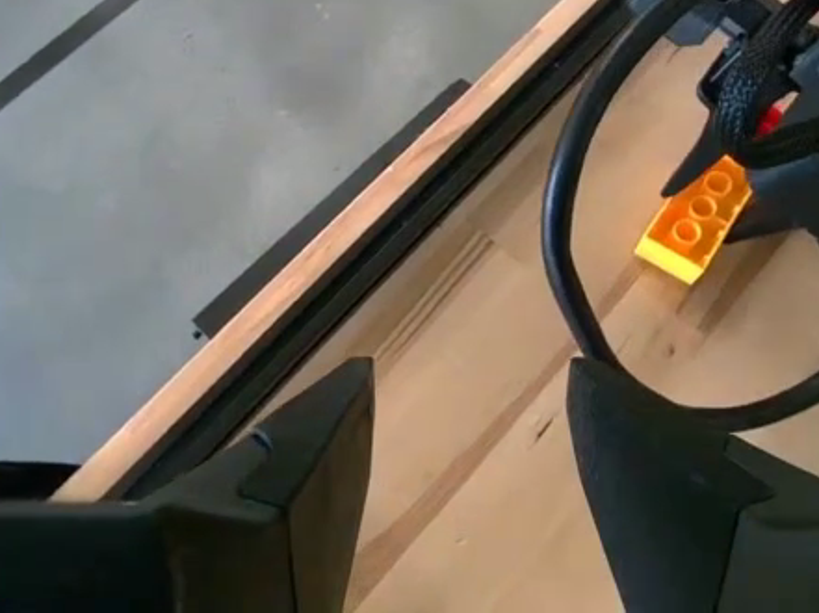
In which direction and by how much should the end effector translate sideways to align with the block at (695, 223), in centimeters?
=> Right 11.9 centimeters
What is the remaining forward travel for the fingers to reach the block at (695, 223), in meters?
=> 0.186 meters
